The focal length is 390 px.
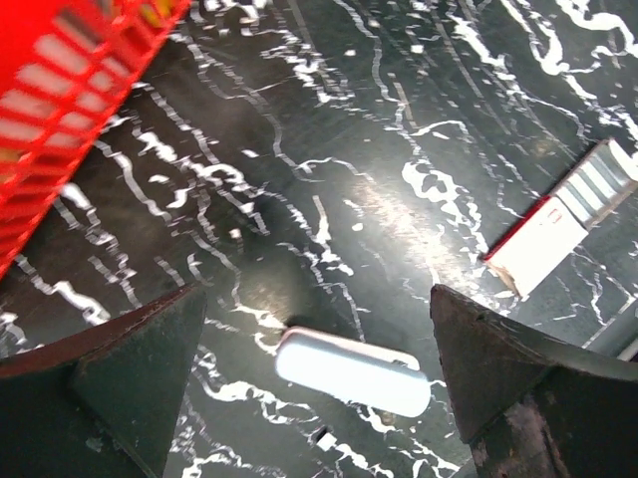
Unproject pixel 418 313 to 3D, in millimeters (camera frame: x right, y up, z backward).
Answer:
(75, -54, -297)

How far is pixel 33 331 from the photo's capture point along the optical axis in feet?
0.95

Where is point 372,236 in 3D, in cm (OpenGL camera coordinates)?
(3.9, 0.5, -29.1)

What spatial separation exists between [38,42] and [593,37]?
0.35m

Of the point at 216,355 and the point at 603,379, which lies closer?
the point at 603,379

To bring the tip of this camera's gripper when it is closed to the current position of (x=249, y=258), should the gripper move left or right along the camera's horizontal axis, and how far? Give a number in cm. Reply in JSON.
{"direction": "left", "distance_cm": 5.1}

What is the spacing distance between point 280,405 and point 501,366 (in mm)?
242

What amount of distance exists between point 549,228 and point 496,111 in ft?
0.31

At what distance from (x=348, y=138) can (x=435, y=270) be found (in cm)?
11.8

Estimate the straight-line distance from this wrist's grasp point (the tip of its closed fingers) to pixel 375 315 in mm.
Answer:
158

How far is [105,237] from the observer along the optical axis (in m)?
0.28

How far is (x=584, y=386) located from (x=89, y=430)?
91mm

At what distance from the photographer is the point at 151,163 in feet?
0.92

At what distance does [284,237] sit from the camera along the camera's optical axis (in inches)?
11.38

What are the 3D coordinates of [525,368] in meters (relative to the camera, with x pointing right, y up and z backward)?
(0.043, -0.026, -0.080)

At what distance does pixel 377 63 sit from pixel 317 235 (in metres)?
0.13

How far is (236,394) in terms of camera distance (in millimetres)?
298

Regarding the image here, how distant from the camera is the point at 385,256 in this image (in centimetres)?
29.3

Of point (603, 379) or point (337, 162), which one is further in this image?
point (337, 162)

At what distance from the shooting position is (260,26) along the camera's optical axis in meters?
0.28

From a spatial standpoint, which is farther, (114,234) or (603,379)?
(114,234)

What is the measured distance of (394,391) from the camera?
9.87 inches

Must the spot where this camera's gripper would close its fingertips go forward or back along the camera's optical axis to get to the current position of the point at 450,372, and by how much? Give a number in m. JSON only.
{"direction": "back", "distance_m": 0.022}

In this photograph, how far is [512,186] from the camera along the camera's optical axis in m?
0.29

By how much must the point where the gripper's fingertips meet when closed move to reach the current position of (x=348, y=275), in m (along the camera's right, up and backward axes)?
(0.023, -0.005, -0.144)
